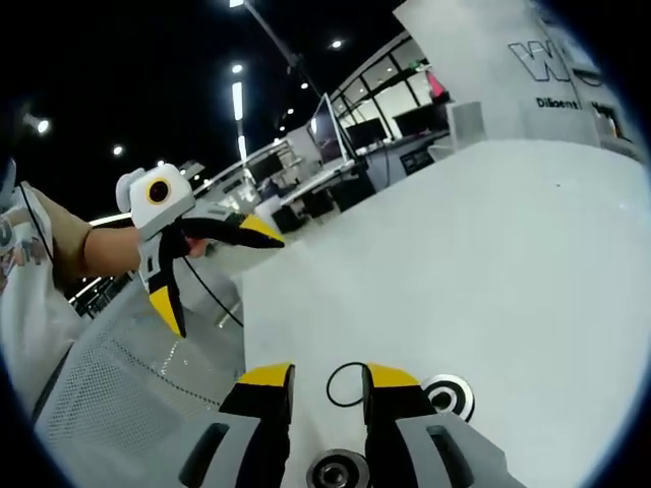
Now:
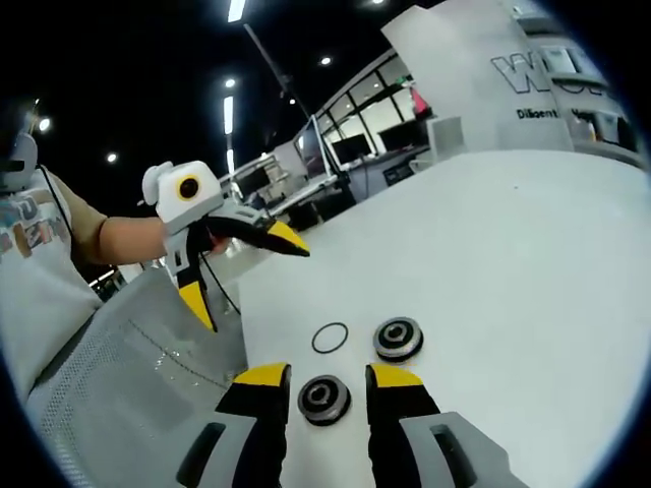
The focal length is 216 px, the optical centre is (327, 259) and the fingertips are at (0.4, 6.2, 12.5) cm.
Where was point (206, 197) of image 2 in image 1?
[177, 199]
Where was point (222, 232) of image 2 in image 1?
[196, 233]
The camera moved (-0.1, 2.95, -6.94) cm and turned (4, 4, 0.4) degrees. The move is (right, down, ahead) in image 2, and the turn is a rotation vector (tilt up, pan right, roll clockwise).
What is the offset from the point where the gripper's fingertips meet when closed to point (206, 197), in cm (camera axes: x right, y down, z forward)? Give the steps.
Same point in image 1: (177, 199)
Lens distortion: too large to triangulate
Depth by eye ~ 20.5 cm
Right of the camera ~ -13.4 cm
Down from the camera ~ -6.8 cm
From the fingertips = (right, down, depth) - fingertips = (-13.4, -6.8, 20.5) - (0.4, 6.2, 12.5) = (-13.8, -13.0, 8.0) cm
Would closing now pinch that exact spot? no
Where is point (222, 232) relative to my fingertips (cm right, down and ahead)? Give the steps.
Same point in image 1: (196, 233)
Lens distortion: large, but it has little effect on this depth
With the camera's turn undone = (196, 233) rotated by (-4, -4, -0.4) degrees = (175, 248)
Disparity in x = 175 - 222 = -47 px
Pixels from centre = 175 - 327 = -152 px
Depth = (focal length * move right - pixels from centre * move ahead) / disparity = (216 * (-0.1) - (-152) * (-6.94)) / (-47) = (-21.6 - 1054.88) / (-47) = -1076.48 / (-47) = 22.9 cm
Right of the camera ~ -12.3 cm
Down from the camera ~ -3.1 cm
From the fingertips = (right, down, depth) - fingertips = (-12.3, -3.1, 22.9) - (0.4, 6.2, 12.5) = (-12.7, -9.3, 10.4) cm
Would closing now pinch that exact spot? no
